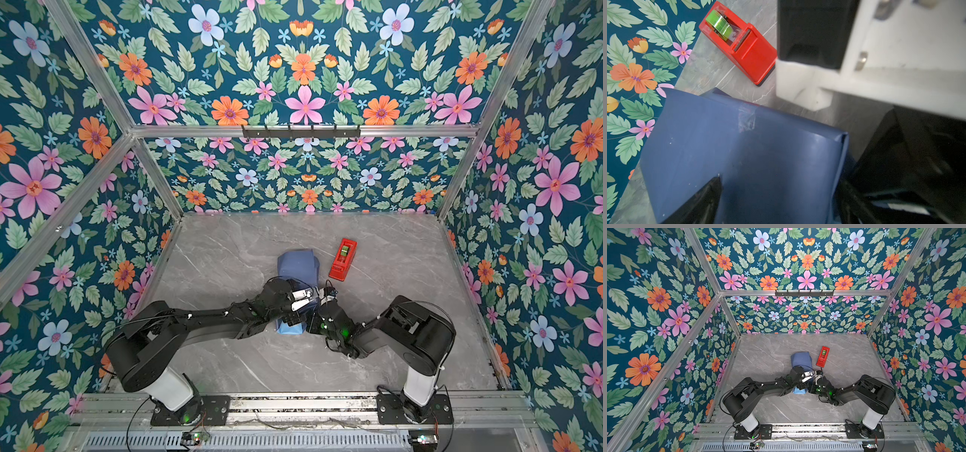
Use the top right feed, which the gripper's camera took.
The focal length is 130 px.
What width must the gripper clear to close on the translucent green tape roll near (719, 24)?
23 mm.

